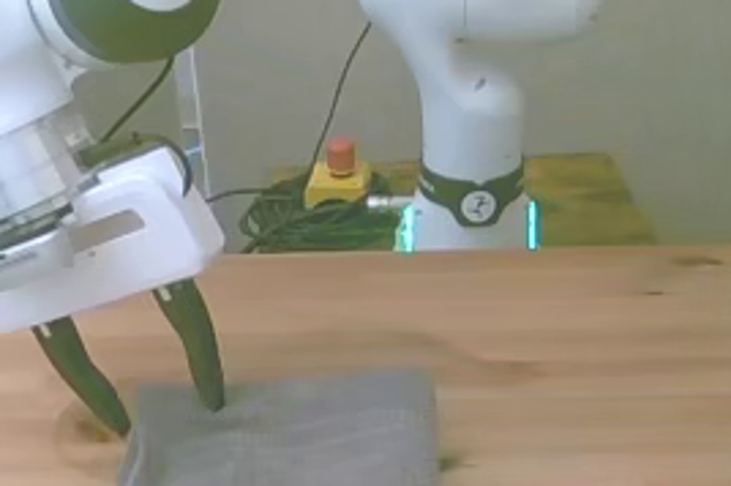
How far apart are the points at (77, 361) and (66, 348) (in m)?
0.013
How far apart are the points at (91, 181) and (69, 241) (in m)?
0.048
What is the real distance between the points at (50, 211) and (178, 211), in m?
0.087
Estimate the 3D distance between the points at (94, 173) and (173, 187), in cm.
5.6
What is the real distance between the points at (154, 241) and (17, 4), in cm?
16.6
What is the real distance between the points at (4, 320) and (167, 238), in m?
0.160
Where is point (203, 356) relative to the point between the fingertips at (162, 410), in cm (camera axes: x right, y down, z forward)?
3.3, -4.0, -3.6
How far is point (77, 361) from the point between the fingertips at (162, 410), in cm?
6.9
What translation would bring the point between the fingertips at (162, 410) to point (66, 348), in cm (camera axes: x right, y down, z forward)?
-6.5, -4.5, -1.1
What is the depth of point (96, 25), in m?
0.597
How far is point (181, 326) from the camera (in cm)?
70.4
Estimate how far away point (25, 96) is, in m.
0.653
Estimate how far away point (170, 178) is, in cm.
66.0
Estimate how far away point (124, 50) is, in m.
0.610
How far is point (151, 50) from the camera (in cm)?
61.4
